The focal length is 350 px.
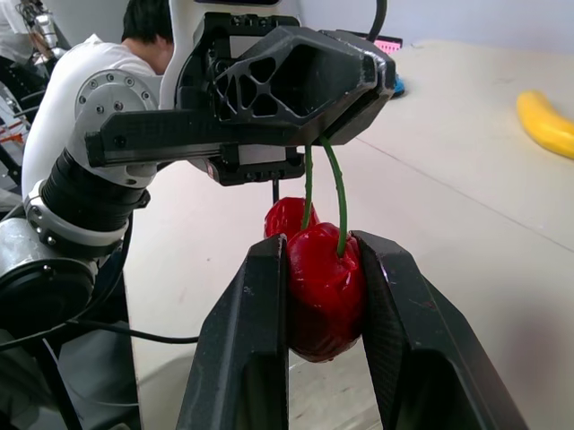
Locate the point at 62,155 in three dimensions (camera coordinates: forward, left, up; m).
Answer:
(0.223, 0.143, 0.038)

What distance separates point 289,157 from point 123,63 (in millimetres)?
139

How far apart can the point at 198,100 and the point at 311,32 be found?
6.4cm

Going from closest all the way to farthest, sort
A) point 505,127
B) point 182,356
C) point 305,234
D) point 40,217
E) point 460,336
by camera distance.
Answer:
point 460,336 < point 305,234 < point 40,217 < point 182,356 < point 505,127

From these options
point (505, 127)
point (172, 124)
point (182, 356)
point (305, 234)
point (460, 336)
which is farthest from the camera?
point (505, 127)

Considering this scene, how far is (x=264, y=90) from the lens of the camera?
3.12 inches

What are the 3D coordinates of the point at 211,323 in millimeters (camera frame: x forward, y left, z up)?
(64, 14, -20)

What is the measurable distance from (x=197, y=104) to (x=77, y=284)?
7.48 inches

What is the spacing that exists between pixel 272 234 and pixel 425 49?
804 millimetres

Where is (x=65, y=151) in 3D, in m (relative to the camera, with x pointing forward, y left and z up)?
(0.219, 0.138, 0.039)

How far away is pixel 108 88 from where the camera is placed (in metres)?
0.201

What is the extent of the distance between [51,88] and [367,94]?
0.783ft

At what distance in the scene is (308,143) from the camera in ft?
0.281

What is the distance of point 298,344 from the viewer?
0.078 m

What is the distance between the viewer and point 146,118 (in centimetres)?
11.4

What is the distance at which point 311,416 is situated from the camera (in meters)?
0.255

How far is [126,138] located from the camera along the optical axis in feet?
0.367

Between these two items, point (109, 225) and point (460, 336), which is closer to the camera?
point (460, 336)

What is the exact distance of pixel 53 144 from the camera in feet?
0.754

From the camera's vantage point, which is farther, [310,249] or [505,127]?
[505,127]

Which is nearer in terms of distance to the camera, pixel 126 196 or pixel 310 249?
pixel 310 249

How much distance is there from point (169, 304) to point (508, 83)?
59.0cm

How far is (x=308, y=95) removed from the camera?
3.02 inches
